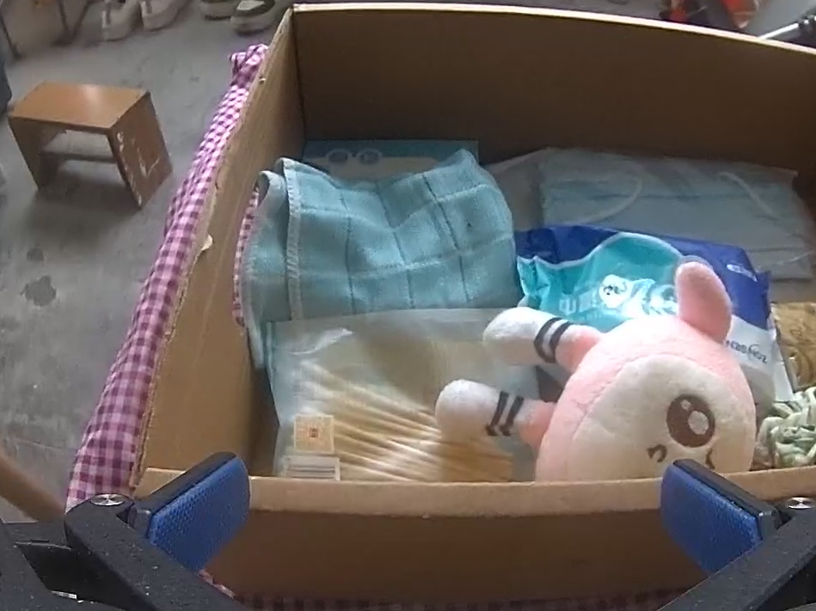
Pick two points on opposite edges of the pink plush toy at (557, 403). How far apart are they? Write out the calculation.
Physical size ≈ 12.5 cm
Opposite edges: (443, 430), (736, 361)
Apparent size = √((736 - 443)² + (430 - 361)²) = 301 px
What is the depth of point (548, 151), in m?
0.396
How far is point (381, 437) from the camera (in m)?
0.278
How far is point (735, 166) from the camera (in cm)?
39.9
